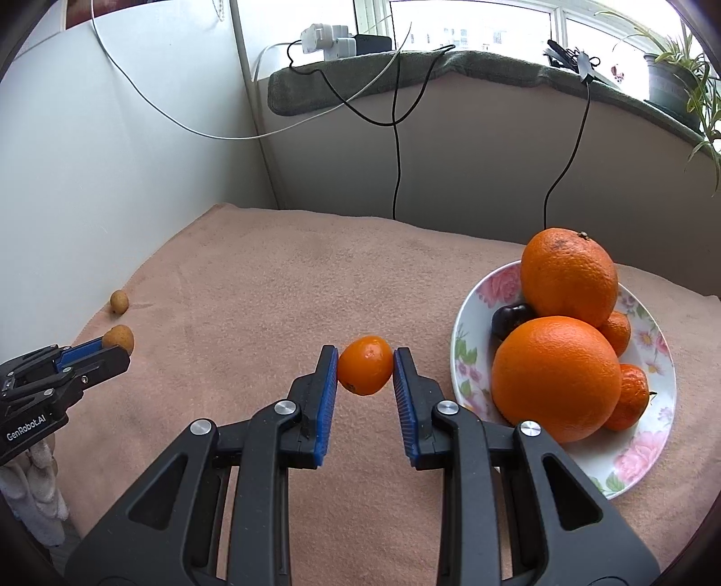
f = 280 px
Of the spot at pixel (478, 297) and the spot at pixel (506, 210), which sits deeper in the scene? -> The spot at pixel (506, 210), it's more distant.
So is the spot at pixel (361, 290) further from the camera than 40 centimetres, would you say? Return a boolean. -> False
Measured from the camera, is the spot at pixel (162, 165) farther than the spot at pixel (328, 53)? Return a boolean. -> False
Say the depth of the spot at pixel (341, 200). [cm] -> It's roughly 47.8 centimetres from the lens.
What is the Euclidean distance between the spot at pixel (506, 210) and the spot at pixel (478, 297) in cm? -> I get 26.4 centimetres.
